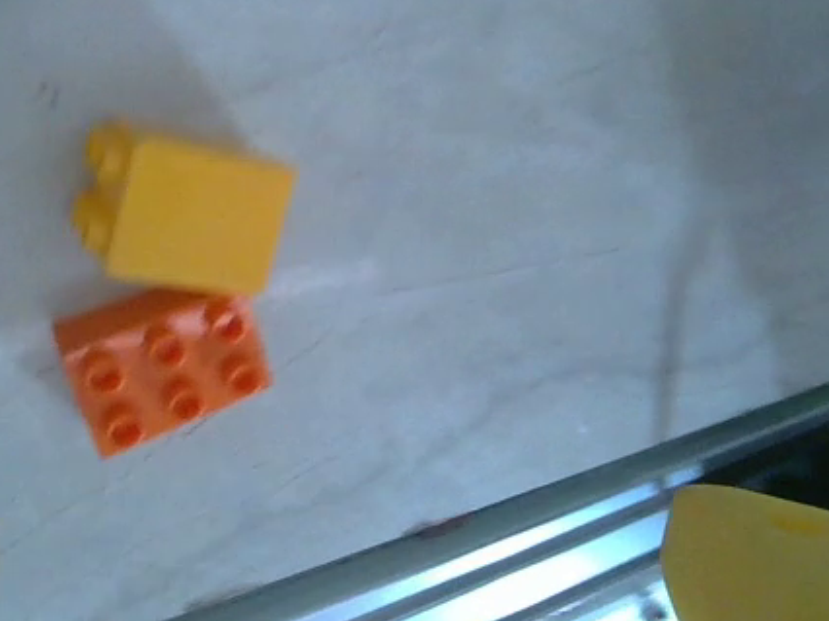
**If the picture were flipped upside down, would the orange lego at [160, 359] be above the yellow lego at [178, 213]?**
yes

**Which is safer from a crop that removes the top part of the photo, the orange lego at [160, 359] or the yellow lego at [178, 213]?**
the orange lego

